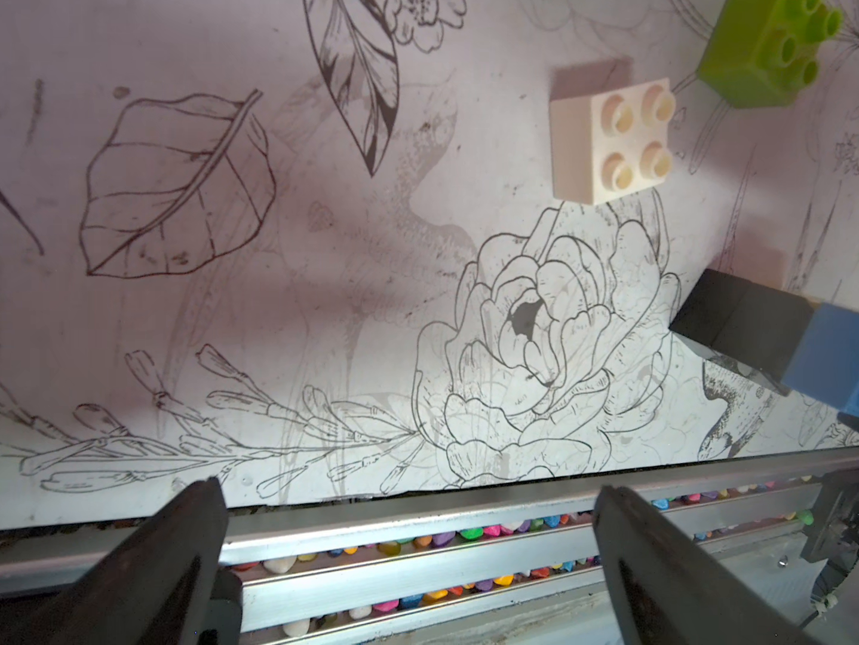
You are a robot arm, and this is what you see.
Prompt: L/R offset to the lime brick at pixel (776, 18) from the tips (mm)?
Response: Right: 124 mm

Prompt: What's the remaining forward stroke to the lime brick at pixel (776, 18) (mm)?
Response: About 98 mm

